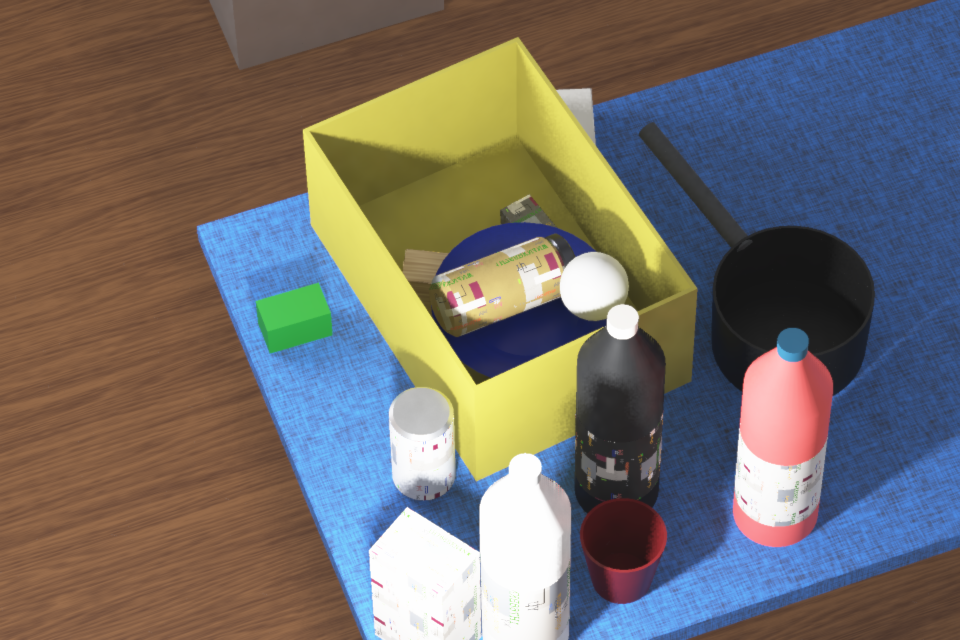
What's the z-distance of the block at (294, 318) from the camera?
around 12.7 ft

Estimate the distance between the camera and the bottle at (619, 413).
around 11.8 ft

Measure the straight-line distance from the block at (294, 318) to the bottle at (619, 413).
around 1.4 ft

